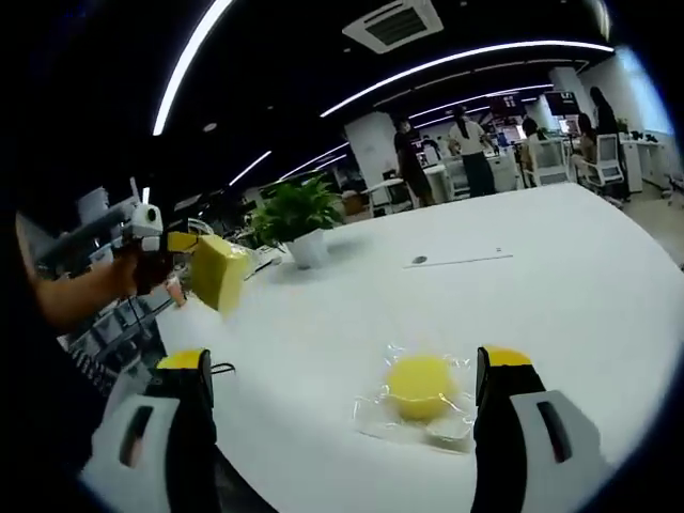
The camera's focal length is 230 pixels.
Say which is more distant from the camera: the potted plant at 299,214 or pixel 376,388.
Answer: the potted plant at 299,214
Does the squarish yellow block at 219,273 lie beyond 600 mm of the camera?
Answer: nope
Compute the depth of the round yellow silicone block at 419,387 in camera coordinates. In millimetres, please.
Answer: 201 mm
